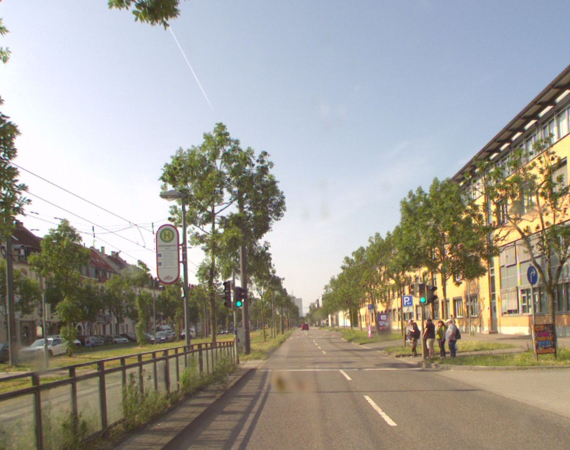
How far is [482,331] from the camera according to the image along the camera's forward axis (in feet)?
126

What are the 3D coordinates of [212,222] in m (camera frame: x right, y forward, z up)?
(-2.59, 17.39, 0.02)

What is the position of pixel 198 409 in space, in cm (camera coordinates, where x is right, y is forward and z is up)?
(-149, 771, -311)

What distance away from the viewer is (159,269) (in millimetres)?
11160

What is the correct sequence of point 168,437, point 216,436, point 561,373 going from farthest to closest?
point 561,373
point 216,436
point 168,437

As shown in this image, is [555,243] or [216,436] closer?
[216,436]

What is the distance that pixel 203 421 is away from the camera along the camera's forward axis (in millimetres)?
7314

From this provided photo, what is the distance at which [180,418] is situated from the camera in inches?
273

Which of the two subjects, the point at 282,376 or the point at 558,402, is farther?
the point at 282,376

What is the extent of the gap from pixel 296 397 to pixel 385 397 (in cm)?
188

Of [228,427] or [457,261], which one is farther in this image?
[457,261]

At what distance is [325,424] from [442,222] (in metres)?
11.4

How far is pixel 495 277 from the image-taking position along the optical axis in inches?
1471

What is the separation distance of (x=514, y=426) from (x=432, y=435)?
1.32 metres

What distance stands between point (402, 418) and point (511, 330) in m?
30.1

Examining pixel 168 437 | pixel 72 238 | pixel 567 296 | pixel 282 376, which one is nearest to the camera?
pixel 168 437

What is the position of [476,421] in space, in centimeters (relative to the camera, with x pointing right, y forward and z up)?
(297, 684, -298)

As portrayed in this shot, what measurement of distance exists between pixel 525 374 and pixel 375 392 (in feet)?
15.6

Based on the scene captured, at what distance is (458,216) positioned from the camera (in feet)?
57.9

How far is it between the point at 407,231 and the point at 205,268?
16559 millimetres

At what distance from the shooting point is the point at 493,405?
27.9 ft

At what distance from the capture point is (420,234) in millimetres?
27932

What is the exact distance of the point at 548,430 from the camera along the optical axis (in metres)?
6.21
